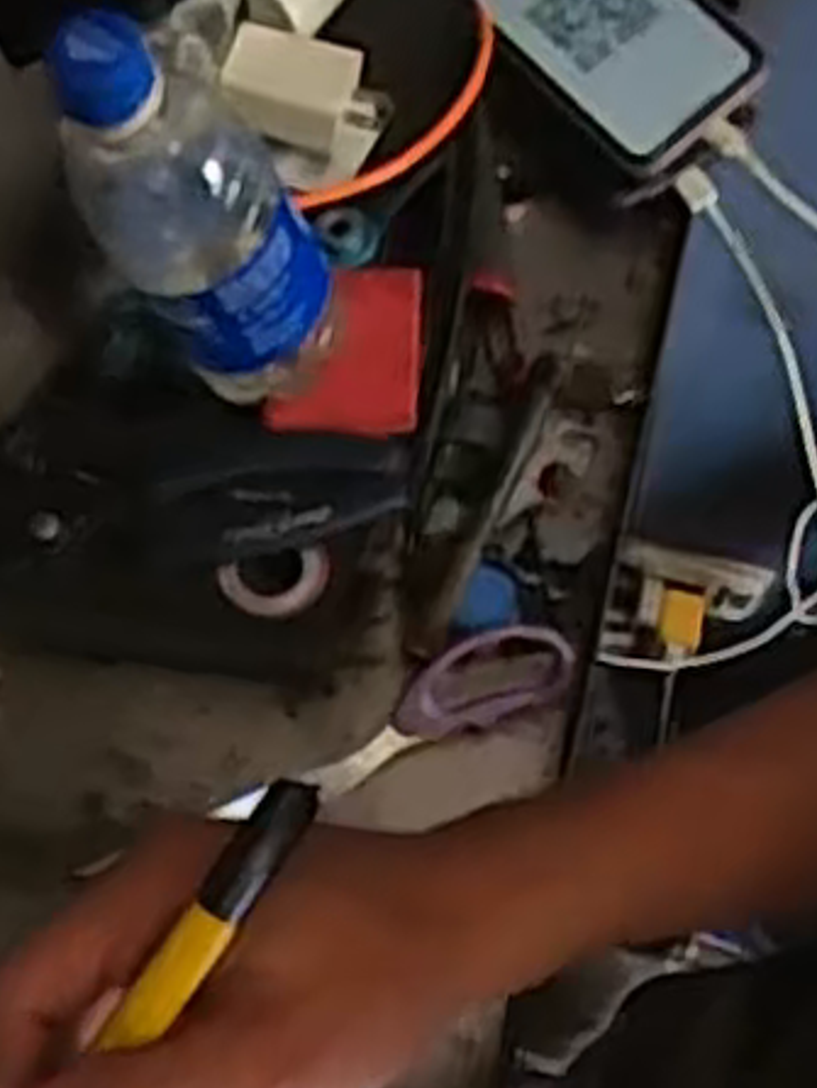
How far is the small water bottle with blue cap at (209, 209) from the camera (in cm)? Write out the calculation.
Edges: (63, 23), (298, 376)
Physical size ≈ 14.1 cm
Size in pixels = √((298 − 63)² + (376 − 23)²) = 424 px
Focal length ≈ 1710 px
Distance from the camera = focal length × physical size ÷ size in pixels = 1710 × 14.1 ÷ 424 = 56.9 cm
